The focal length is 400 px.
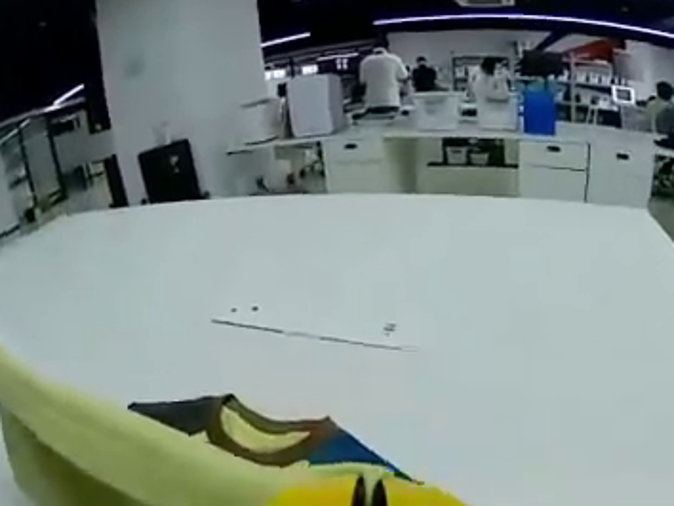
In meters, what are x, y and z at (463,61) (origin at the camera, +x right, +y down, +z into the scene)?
(1.882, -2.973, 5.447)

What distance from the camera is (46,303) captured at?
2.299 ft

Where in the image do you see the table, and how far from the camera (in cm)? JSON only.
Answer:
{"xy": [570, 335], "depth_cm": 40.4}

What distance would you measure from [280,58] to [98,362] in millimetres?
6440

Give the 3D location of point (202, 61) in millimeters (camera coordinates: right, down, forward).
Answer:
(-1061, -1519, 2787)

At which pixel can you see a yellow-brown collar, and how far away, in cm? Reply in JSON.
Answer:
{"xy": [267, 432], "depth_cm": 33.8}

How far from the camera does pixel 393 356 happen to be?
1.404ft

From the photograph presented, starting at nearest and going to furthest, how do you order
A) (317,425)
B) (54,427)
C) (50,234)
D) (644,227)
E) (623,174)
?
(54,427), (317,425), (644,227), (50,234), (623,174)

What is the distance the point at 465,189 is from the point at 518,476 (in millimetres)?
3988

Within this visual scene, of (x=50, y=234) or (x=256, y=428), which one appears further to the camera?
(x=50, y=234)

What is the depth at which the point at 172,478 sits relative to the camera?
0.419 feet

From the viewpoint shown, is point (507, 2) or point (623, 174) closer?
point (623, 174)

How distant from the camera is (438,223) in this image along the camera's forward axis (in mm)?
786

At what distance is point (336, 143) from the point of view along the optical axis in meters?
2.405

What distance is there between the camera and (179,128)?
280.6 cm

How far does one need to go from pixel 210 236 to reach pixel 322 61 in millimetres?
5367

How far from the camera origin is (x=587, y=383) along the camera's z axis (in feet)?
1.085

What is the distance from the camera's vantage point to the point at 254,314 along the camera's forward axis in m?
0.549

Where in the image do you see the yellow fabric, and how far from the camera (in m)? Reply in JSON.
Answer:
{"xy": [113, 459], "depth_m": 0.139}

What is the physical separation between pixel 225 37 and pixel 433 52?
12.313ft
